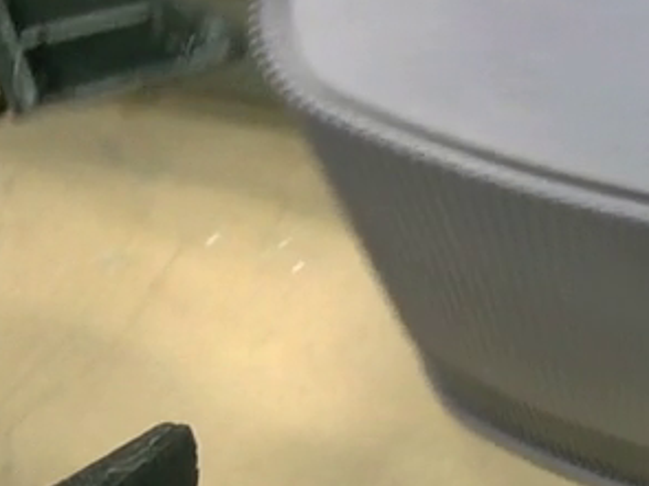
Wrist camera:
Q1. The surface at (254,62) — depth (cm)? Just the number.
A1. 58.3

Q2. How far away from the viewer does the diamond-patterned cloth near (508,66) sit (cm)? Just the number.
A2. not visible

